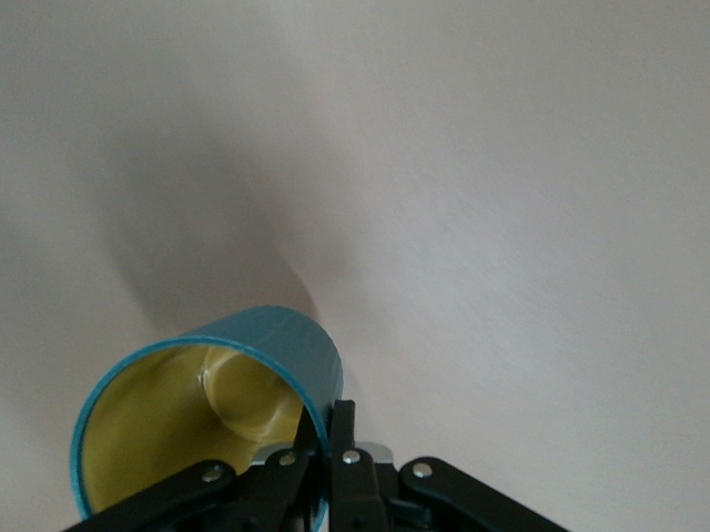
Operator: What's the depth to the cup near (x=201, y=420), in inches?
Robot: 7.5 inches
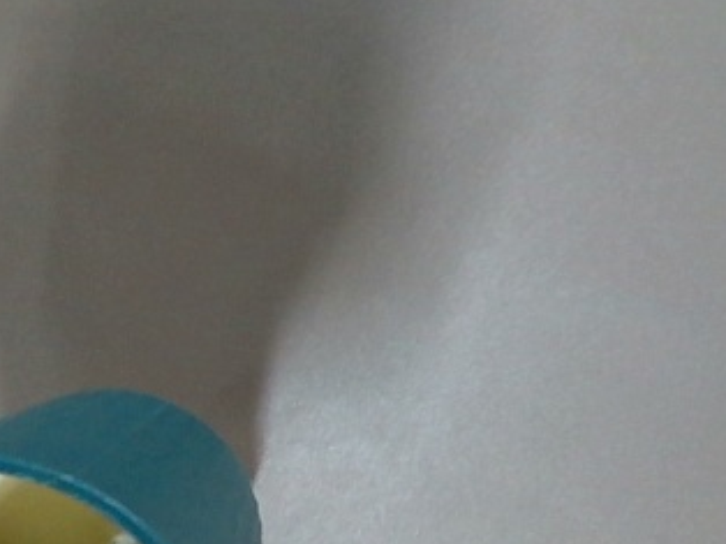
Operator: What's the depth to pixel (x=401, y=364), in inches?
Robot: 9.8 inches
